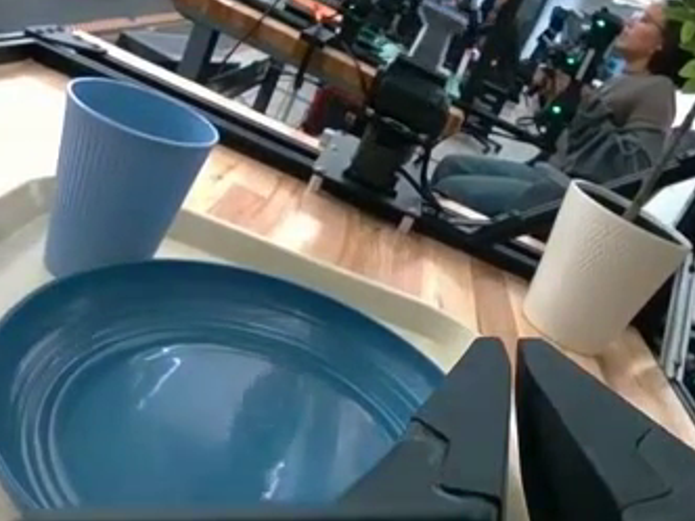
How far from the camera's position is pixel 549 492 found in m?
0.080

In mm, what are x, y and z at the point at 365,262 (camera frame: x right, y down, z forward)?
(19, 2, 646)

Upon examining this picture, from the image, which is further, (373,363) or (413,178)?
(413,178)

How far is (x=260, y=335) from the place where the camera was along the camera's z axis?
44.0 centimetres

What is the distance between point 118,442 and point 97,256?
0.134m

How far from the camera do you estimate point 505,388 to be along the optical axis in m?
0.083

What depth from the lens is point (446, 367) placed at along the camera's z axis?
0.510m

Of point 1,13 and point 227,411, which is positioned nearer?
point 227,411

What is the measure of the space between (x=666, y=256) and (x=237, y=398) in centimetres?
41.1

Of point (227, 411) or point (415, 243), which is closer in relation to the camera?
point (227, 411)

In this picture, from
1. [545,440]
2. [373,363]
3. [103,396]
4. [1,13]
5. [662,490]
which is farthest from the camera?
[1,13]

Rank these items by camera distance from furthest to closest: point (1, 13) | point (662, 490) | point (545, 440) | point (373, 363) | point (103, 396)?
point (1, 13) → point (373, 363) → point (103, 396) → point (545, 440) → point (662, 490)

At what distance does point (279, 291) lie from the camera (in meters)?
0.445

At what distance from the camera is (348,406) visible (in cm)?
43.1

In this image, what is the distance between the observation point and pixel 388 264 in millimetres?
661

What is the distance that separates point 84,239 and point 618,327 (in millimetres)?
478

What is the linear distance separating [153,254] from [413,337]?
0.204 metres

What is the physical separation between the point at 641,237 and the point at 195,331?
39.1 centimetres

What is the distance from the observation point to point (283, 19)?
1854 mm

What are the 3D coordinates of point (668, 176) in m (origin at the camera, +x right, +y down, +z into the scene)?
(0.367, -0.097, 0.728)

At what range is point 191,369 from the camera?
41.3 cm

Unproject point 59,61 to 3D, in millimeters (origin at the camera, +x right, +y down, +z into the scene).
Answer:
(-296, -209, 765)

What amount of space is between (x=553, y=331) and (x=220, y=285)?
1.193 feet
